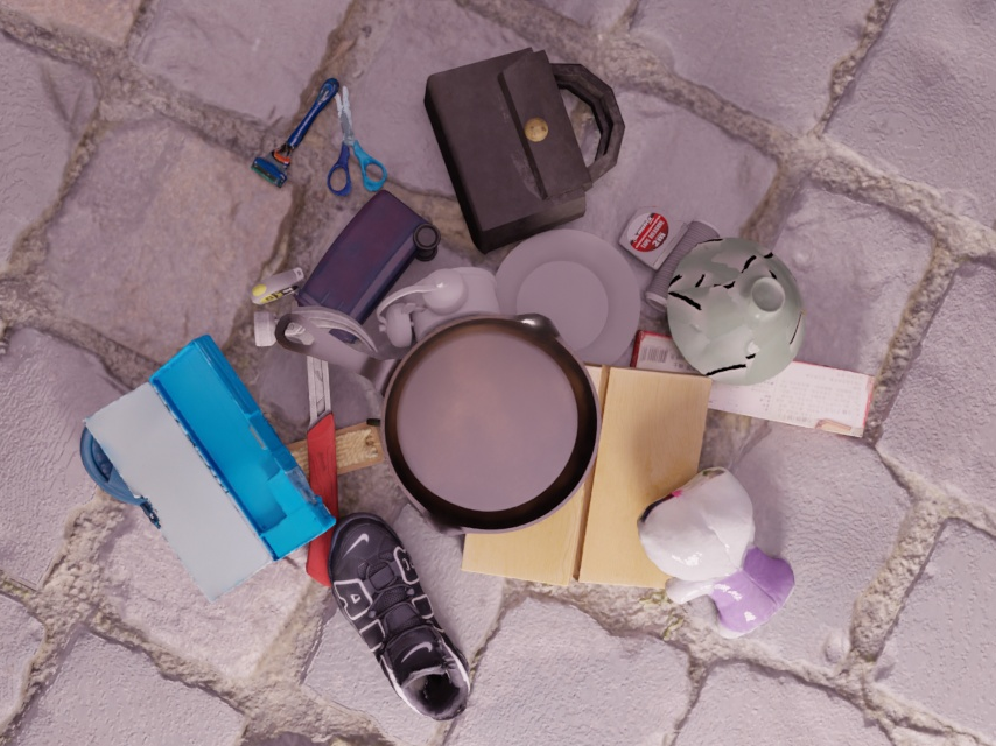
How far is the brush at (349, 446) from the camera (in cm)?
120.7
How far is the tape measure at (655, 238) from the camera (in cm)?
122.2
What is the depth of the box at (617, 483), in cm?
119.3
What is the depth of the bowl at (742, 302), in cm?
116.6
